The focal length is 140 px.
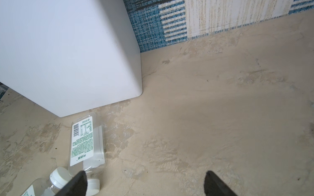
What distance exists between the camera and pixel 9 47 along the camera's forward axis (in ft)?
0.708

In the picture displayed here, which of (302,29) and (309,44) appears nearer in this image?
(309,44)

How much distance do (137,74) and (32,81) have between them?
0.224 meters

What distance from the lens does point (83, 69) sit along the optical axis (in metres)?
0.271

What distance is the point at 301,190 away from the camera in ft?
0.667

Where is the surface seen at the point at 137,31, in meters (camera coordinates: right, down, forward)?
(-0.063, -0.195, 0.443)

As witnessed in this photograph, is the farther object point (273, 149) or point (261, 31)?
point (261, 31)

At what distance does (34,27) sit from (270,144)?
1.326ft

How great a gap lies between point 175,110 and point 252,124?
141 millimetres

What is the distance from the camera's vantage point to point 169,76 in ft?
1.236

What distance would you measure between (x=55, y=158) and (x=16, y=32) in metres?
0.266

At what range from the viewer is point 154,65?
416 millimetres

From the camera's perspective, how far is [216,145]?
25.9 centimetres

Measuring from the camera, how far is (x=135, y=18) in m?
0.415

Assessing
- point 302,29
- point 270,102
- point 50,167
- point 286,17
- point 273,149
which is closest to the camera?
point 273,149

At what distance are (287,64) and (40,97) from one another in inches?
21.65

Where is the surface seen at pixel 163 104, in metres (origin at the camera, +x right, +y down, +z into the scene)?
(0.014, 0.015, 0.333)

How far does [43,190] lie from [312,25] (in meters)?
0.656

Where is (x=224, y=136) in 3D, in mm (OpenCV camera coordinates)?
(121, 66, 263)

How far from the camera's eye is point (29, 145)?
1.211ft

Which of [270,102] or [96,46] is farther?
[270,102]

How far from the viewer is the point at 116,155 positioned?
0.290 metres

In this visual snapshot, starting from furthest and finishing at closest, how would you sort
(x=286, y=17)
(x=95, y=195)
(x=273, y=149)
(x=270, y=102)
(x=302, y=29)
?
(x=286, y=17)
(x=302, y=29)
(x=270, y=102)
(x=95, y=195)
(x=273, y=149)
